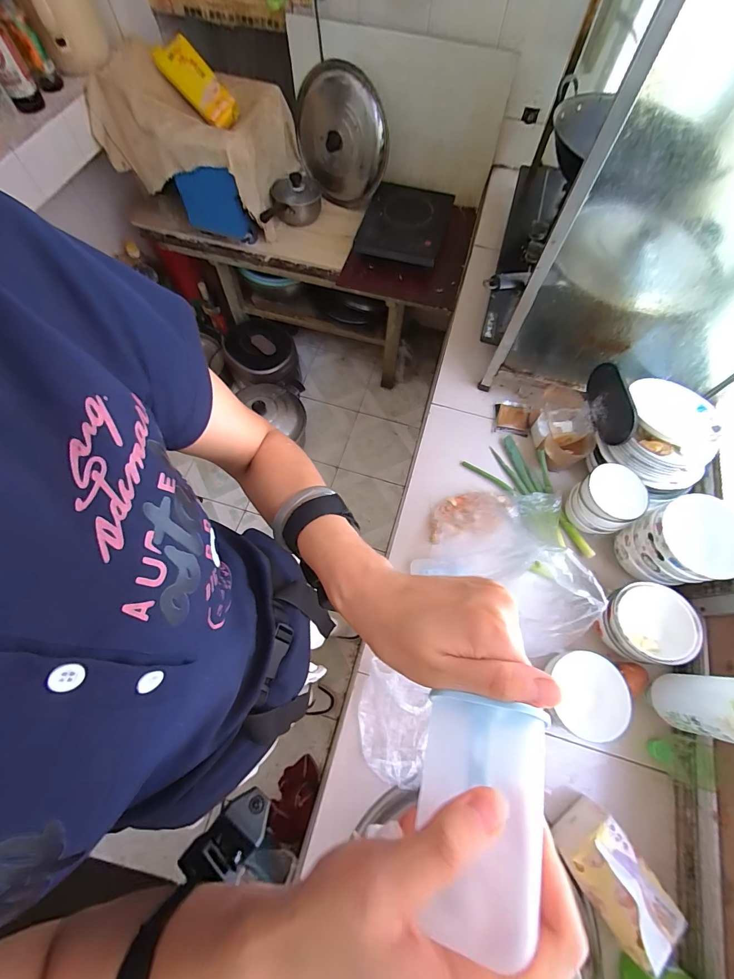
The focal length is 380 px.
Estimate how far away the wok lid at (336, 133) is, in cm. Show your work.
Edge pixels: (328, 59), (354, 207)
Physical span ~ 50.5 cm
Span in pixels = sqrt((354 - 328)**2 + (207 - 59)**2) = 150 px
Depth = focal length * physical span / span in pixels = 380 * 50.5 / 150 = 127.9 cm
